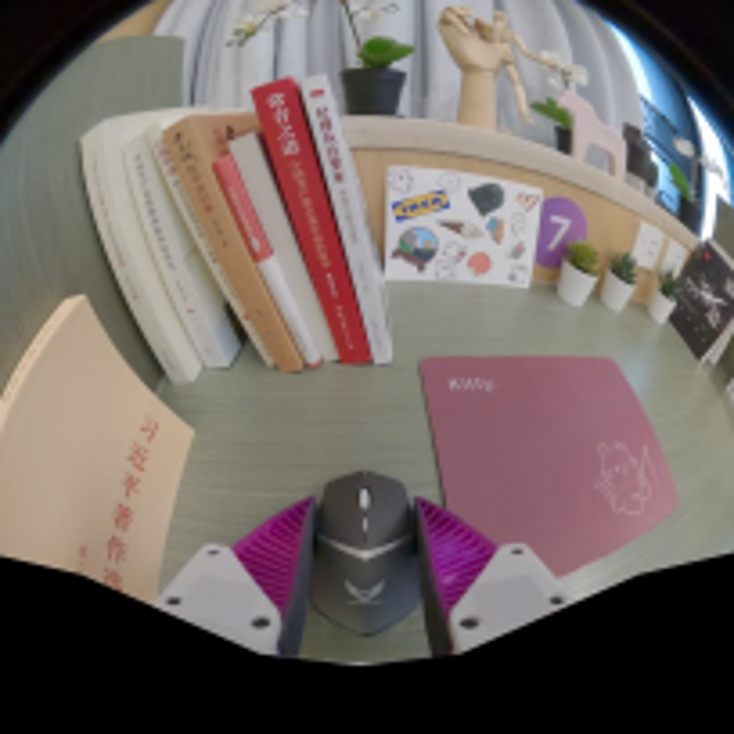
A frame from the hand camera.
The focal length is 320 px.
What's the z-distance of pixel (570, 433) from the camera? Give it in centimetres. Use a full sentence.
The depth at pixel (570, 433) is 23.5 centimetres.
How distant is pixel (415, 264) from pixel (570, 433)? Give it in centimetres. Use a full sentence.
The direct distance between pixel (570, 433) and pixel (415, 264) works out to 27.5 centimetres.
What's the camera's distance to pixel (537, 282)? Give it in centimetres. Use a full sentence.
Pixel (537, 282) is at a depth of 42.6 centimetres.
What's the distance from my viewpoint to pixel (383, 361)? Give it in centimetres. Use a full sentence.
The picture puts pixel (383, 361) at a depth of 28.7 centimetres.
